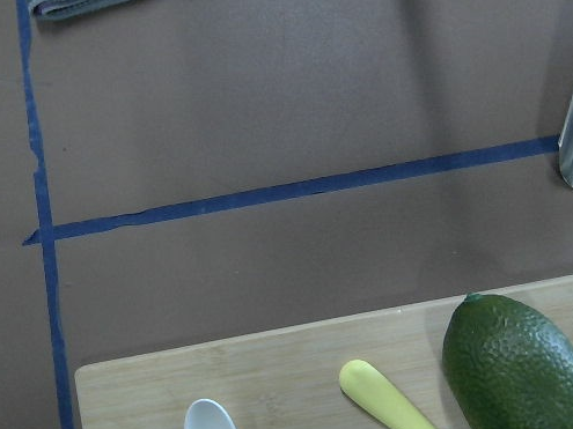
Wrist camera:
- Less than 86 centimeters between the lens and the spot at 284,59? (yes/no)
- Yes
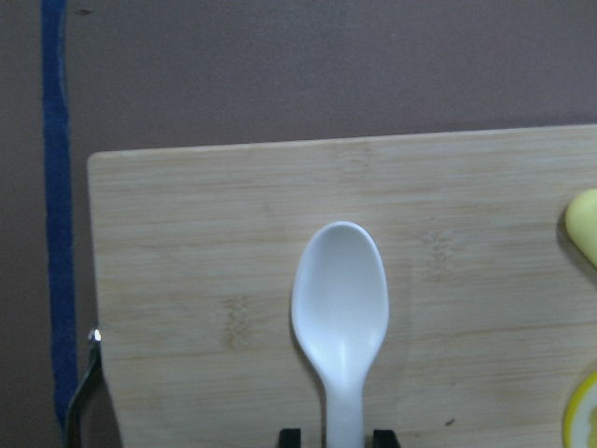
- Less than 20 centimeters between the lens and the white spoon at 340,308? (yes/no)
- Yes
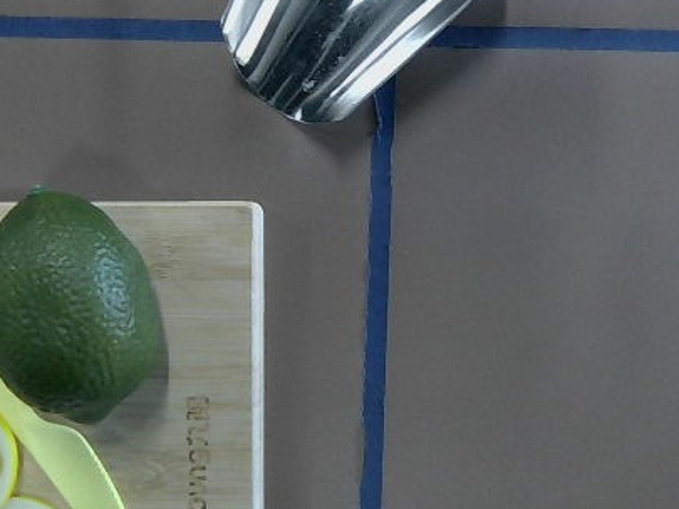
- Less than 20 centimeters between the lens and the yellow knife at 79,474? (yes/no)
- No
